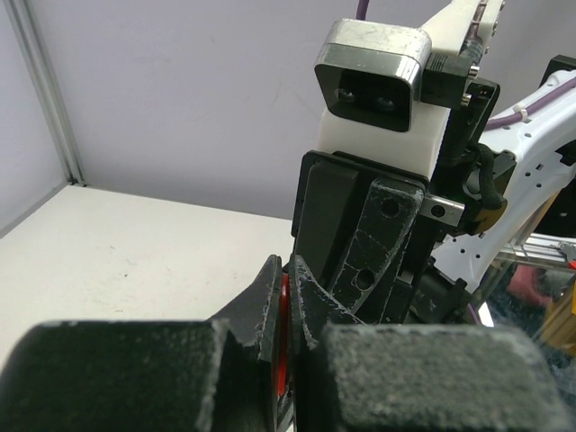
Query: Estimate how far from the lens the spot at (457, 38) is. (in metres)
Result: ~0.132 m
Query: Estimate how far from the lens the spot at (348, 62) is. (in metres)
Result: ~0.138 m
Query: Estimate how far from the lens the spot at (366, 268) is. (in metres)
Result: ~0.156 m
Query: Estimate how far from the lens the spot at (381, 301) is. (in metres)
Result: ~0.178 m
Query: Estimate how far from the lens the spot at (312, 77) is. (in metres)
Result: ~0.617 m
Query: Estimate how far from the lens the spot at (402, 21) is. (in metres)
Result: ~0.543 m
